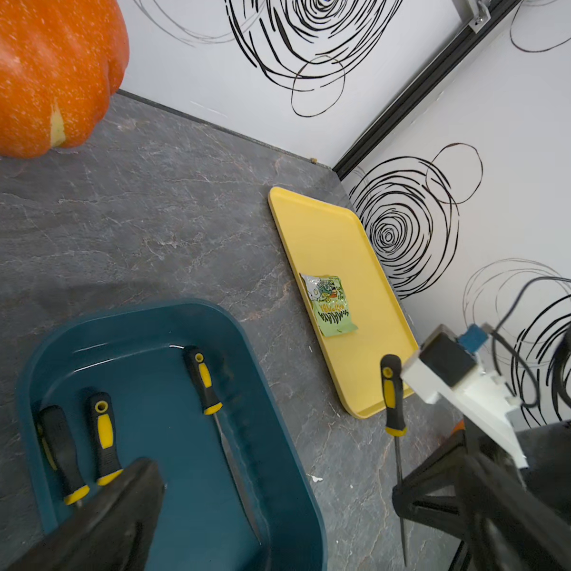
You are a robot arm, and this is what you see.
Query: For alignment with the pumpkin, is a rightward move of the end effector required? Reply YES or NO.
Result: NO
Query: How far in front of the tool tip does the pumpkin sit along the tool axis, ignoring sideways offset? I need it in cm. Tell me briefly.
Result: 19.6 cm along the approach axis.
